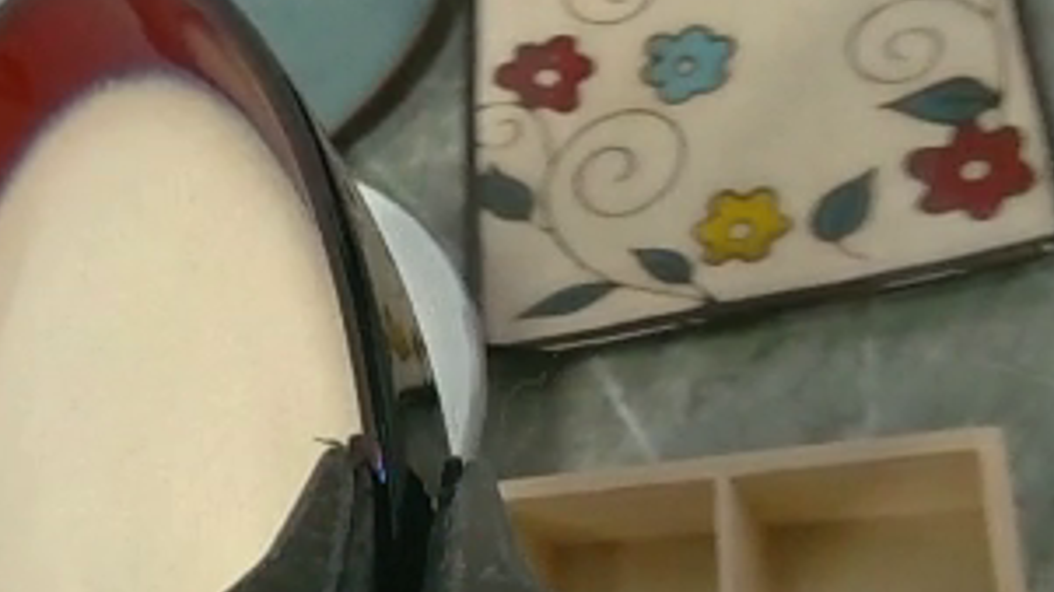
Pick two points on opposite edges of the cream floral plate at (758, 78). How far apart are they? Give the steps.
Real span ≈ 20.5 cm
Edges: (475, 137), (1015, 17)
Span in the image = √((1015 − 475)² + (137 − 17)²) = 553 px
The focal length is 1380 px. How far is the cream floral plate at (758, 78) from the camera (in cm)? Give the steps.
Depth = focal length × real span ÷ span in the image = 1380 × 20.5 ÷ 553 = 51.2 cm
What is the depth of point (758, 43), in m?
0.52
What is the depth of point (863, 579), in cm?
42.7
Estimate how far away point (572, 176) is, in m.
0.53
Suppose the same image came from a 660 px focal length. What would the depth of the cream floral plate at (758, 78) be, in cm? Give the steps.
Depth = focal length × real span ÷ span in the image = 660 × 20.5 ÷ 553 = 24.5 cm
